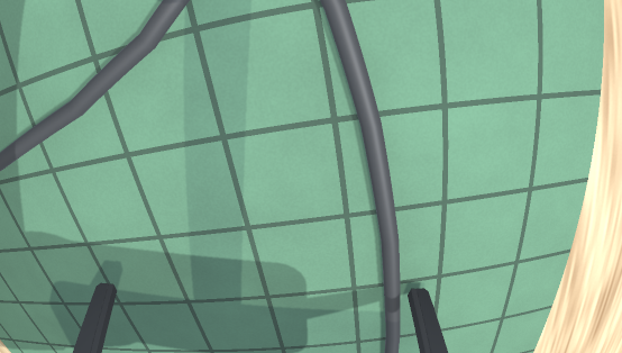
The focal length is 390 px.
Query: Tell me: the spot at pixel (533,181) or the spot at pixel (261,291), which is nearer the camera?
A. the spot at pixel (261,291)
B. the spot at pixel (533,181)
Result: B
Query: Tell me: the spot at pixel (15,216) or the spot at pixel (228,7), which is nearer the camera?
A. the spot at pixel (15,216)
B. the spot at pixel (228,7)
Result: B
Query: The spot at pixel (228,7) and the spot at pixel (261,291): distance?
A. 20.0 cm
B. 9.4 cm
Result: B
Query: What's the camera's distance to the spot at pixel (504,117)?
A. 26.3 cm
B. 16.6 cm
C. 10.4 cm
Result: C
